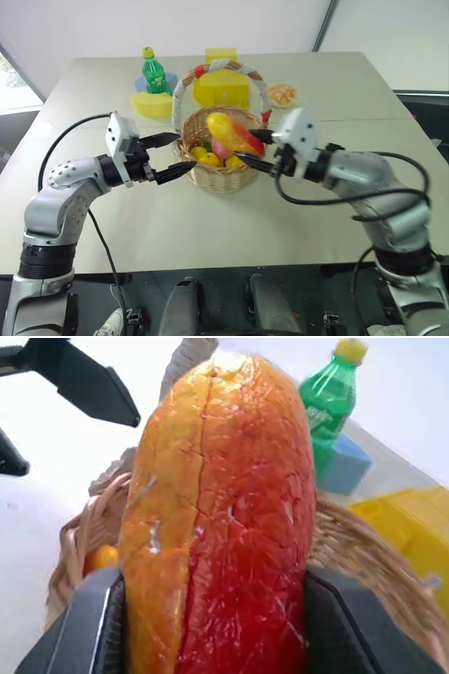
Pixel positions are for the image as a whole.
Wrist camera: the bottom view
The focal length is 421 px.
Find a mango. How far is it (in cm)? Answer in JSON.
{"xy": [217, 563], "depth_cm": 7.4}
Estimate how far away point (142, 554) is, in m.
0.080
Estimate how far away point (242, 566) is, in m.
0.075
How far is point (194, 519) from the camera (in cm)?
7.8
